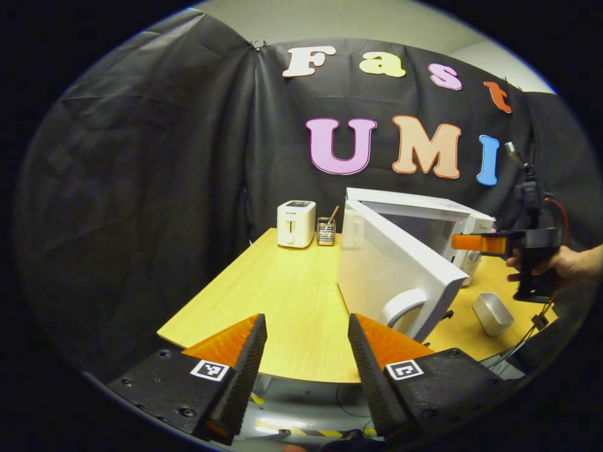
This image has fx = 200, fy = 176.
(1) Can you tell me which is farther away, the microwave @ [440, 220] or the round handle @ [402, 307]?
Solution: microwave
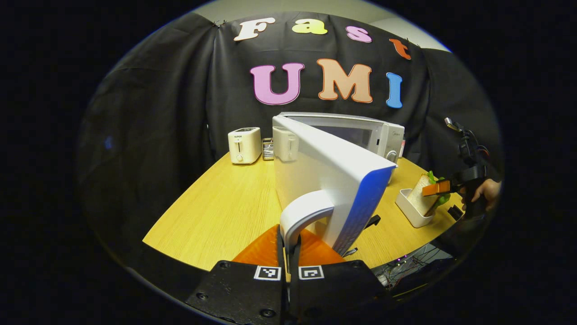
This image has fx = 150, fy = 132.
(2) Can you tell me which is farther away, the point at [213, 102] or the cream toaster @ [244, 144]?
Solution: point at [213, 102]
